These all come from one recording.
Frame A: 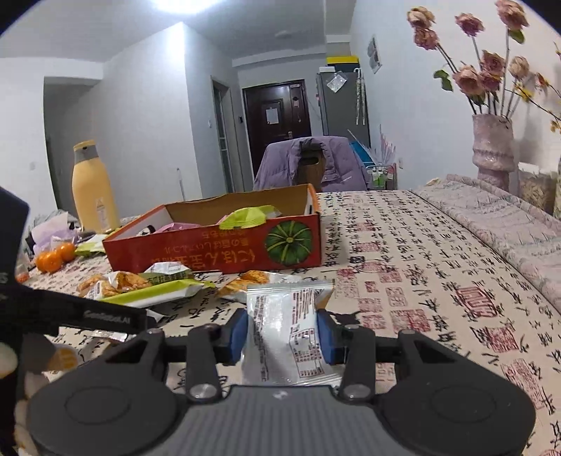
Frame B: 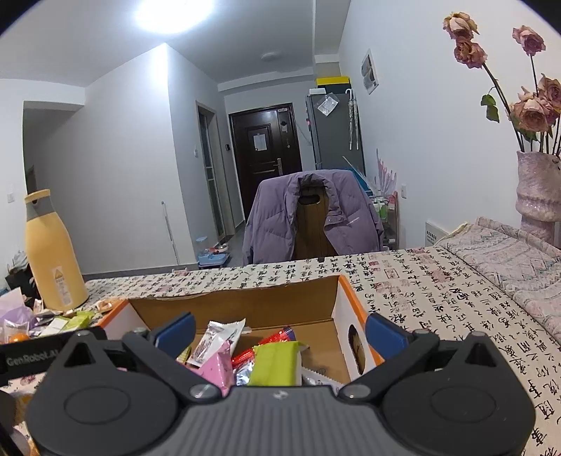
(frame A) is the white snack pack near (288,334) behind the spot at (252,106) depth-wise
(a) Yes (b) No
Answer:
(b) No
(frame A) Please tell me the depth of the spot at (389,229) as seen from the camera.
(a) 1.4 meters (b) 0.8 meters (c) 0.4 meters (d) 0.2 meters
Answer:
(c) 0.4 meters
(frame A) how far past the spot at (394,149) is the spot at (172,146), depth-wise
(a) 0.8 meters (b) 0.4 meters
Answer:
(a) 0.8 meters
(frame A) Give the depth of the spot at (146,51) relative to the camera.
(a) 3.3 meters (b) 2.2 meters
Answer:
(b) 2.2 meters
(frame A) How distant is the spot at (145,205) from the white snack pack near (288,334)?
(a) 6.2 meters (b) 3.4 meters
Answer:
(b) 3.4 meters
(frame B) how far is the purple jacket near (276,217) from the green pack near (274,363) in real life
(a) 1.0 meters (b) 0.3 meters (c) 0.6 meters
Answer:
(a) 1.0 meters
